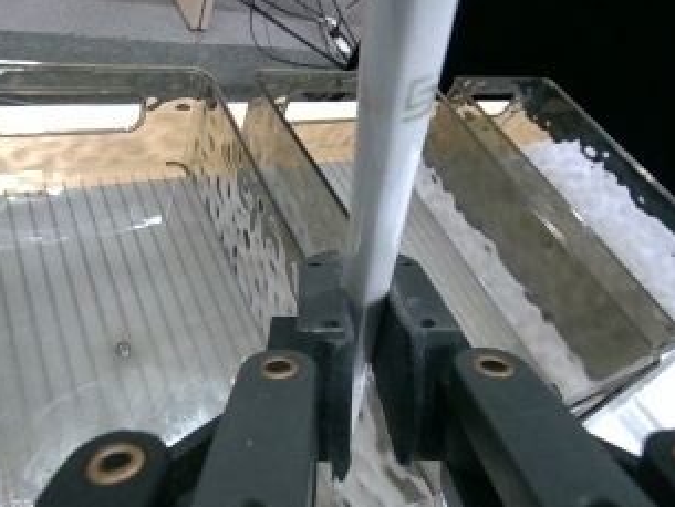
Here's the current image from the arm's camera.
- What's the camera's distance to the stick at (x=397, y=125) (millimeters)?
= 62
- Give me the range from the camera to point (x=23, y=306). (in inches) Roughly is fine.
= 9
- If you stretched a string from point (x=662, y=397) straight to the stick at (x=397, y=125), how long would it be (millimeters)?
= 430
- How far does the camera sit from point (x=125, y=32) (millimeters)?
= 1410
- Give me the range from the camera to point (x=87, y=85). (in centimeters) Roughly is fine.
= 24
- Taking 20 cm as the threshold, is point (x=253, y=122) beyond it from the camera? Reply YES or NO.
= YES
